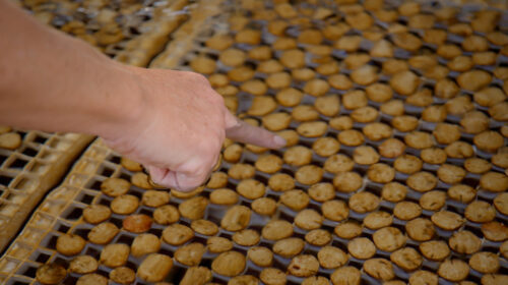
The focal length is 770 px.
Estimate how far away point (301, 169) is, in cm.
85.9
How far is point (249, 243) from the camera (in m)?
0.80
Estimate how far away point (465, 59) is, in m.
0.95
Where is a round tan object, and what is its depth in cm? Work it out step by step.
Pixel: (229, 264)
Opposite edges: (211, 266), (245, 261)
Size in pixels = √((245 - 211)² + (266 - 261)²) = 34 px
Real size ≈ 3.4 cm
Depth = focal length × real size / size in pixels = 770 × 3.4 / 34 = 77.0 cm
